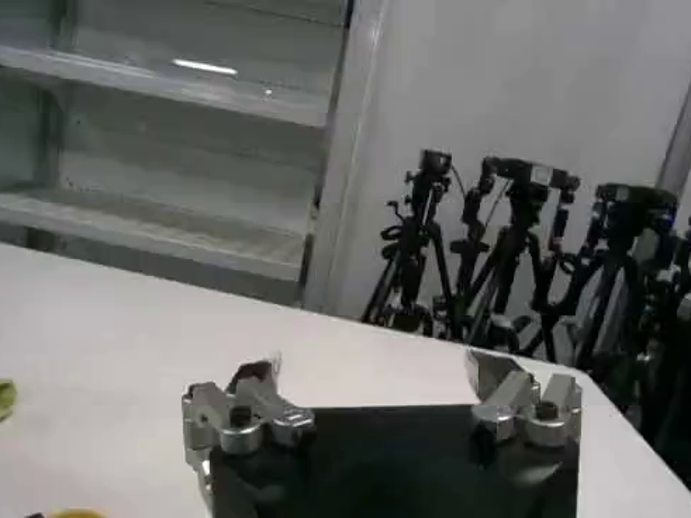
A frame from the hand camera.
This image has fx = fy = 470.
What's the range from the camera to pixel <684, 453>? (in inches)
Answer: That's 47.8 in.
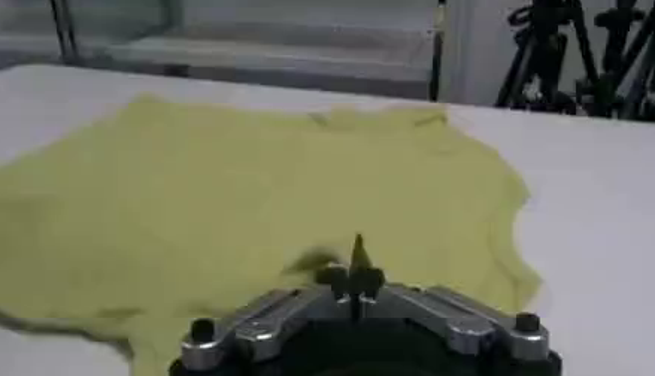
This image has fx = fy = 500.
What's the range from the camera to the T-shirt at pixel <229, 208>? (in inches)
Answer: That's 17.2 in.
